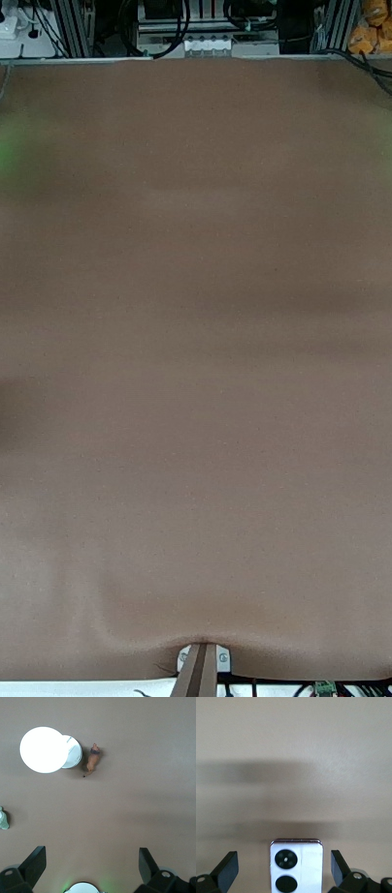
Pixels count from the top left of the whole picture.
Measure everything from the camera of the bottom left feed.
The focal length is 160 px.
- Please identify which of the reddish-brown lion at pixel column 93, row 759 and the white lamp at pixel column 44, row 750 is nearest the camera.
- the white lamp
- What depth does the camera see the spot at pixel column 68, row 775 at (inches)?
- 24.8in
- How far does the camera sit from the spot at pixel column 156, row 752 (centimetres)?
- 59.8cm
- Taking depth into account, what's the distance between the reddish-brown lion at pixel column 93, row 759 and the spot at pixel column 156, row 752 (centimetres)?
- 24.4cm
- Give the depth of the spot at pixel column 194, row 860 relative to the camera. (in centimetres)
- 66.7cm
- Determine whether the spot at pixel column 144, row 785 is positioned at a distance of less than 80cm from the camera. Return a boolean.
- true
